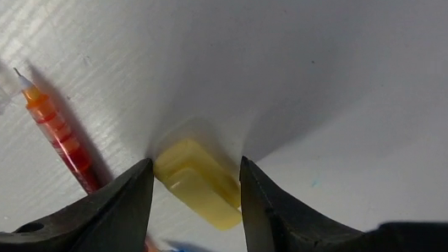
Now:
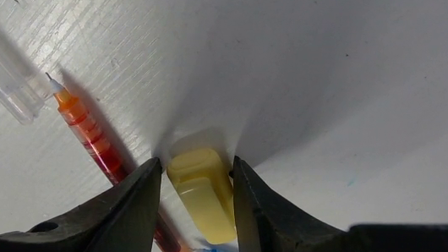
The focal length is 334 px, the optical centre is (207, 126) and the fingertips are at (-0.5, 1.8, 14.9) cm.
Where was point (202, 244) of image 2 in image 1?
[170, 246]
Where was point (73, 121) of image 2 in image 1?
[42, 119]
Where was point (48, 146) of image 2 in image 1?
[13, 145]
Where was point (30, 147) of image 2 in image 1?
out of view
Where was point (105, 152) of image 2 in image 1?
[74, 152]
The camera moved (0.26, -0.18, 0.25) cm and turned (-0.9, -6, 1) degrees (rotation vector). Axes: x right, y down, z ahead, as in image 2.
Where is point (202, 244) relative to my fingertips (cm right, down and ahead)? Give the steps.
In image 1: (170, 246)
Lens distortion: small
Corrected for the turn = (170, 246) rotated by (0.9, 6, -1) degrees = (207, 240)
Parallax in x = 207 − 202 = 5 px, too small to triangulate
Estimated depth ≈ 18.0 cm
Right of the camera = (x − centre x) × depth ÷ focal length = (202 − 207) × 18.0 ÷ 334 = -0.3 cm
Down from the camera = (y − centre y) × depth ÷ focal length = (244 − 126) × 18.0 ÷ 334 = 6.4 cm
From the fingertips = (right, down, depth) − fingertips = (-0.3, 6.4, 18.0) − (-0.5, 1.8, 14.9) = (0.2, 4.6, 3.1) cm
Is that point where the fingertips would close? no
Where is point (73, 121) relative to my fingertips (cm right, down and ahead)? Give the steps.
In image 1: (42, 119)
Lens distortion: small, but the parallax is too slight for a reliable depth
Estimated depth ≈ 12.9 cm
Right of the camera = (x − centre x) × depth ÷ focal length = (73 − 207) × 12.9 ÷ 334 = -5.2 cm
Down from the camera = (y − centre y) × depth ÷ focal length = (121 − 126) × 12.9 ÷ 334 = -0.2 cm
From the fingertips = (right, down, depth) − fingertips = (-5.2, -0.2, 12.9) − (-0.5, 1.8, 14.9) = (-4.7, -2.0, -2.0) cm
Is that point where the fingertips would close? no
